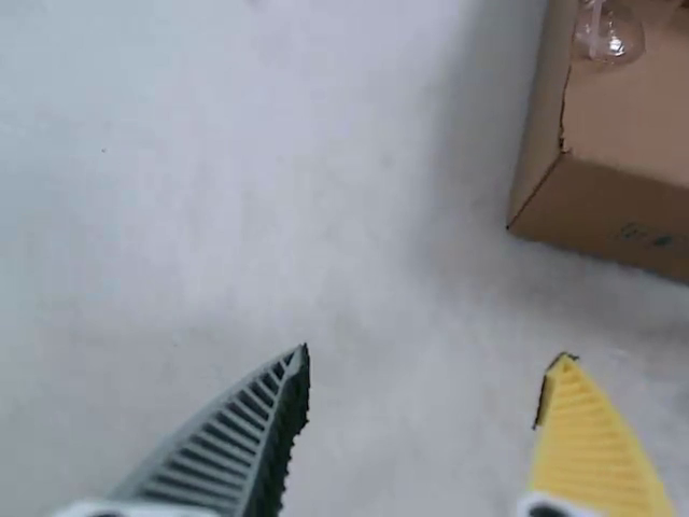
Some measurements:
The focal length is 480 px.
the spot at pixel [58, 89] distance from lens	20.8 cm
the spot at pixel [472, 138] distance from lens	20.1 cm
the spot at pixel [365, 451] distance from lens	16.2 cm
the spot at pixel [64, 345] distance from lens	17.0 cm
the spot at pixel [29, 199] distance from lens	18.9 cm
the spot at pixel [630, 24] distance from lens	21.4 cm
